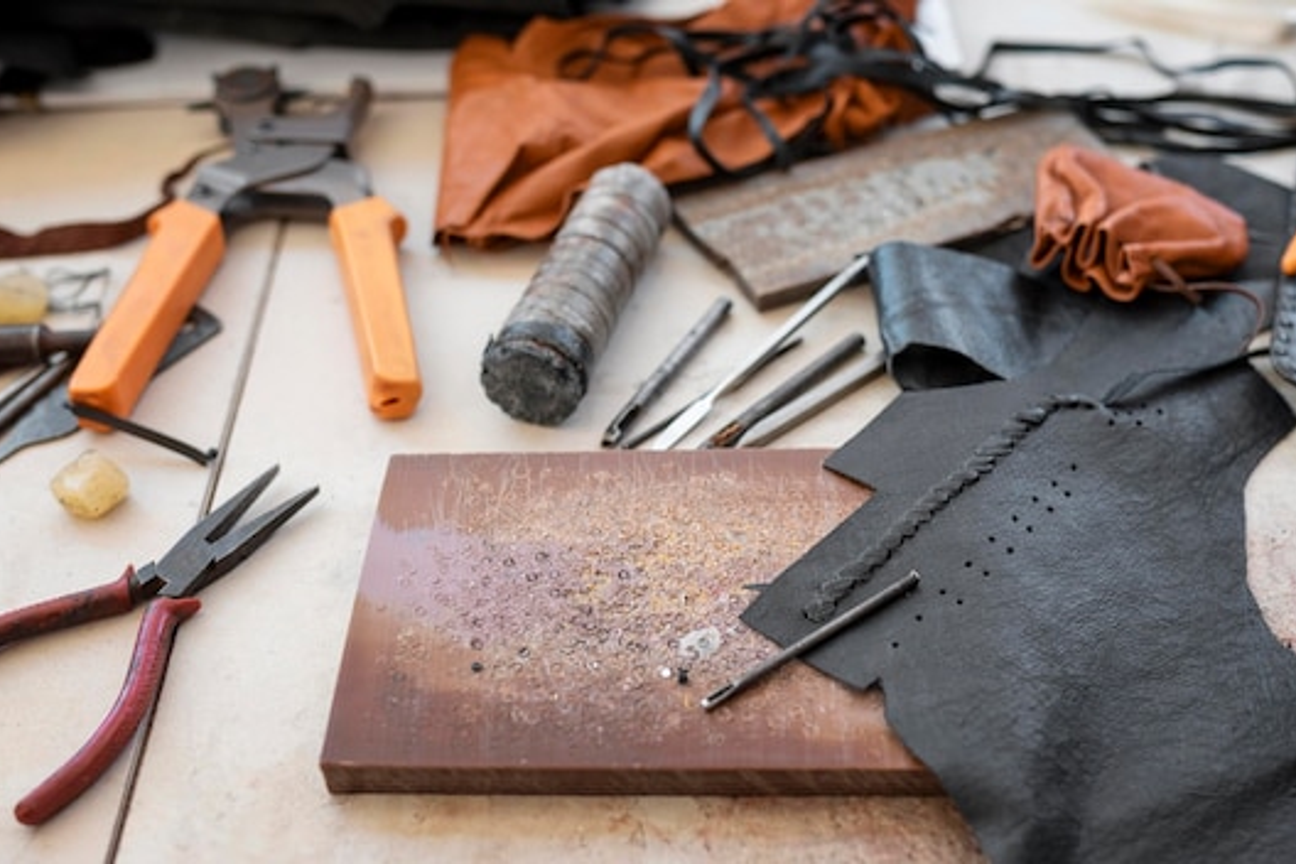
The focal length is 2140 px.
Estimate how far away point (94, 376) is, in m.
1.020
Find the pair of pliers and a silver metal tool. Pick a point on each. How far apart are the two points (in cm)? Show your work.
Pair of pliers: pixel (249, 195), depth ≈ 115.5 cm
Silver metal tool: pixel (757, 357), depth ≈ 107.0 cm
Gap across the image ≈ 28.8 cm
Depth gap = 115.5 - 107.0 = 8.5 cm
Total distance = √(gap across the image² + depth gap²) = √(28.8² + 8.5²) = 30.0 cm
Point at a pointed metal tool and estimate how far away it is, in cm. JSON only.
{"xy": [57, 403], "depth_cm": 105.3}
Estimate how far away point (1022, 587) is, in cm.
93.0
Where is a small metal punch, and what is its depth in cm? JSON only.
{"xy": [811, 641], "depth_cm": 91.4}
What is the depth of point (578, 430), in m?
1.041
